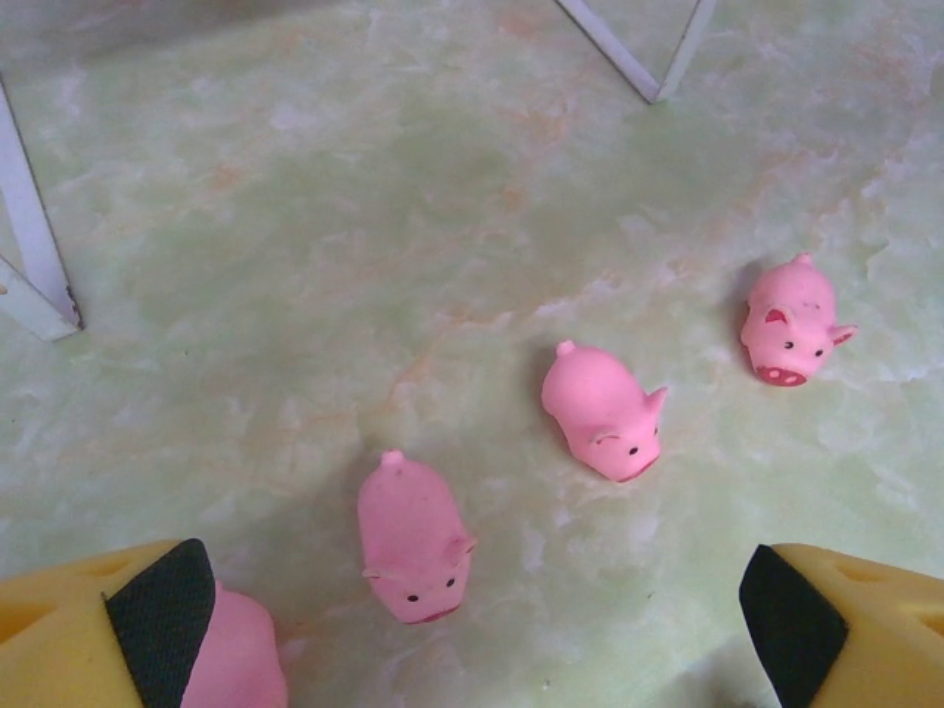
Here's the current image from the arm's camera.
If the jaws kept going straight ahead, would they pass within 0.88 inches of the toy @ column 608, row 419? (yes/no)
no
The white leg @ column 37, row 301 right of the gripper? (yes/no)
no
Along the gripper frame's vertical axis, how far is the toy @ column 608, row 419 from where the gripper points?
1.4 inches down
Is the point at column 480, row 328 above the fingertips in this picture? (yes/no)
yes
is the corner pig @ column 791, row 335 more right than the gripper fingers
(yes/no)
yes
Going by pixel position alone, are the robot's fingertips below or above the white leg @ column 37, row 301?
below
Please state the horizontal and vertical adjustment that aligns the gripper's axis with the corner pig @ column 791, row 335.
4.4 inches right, 0.9 inches down
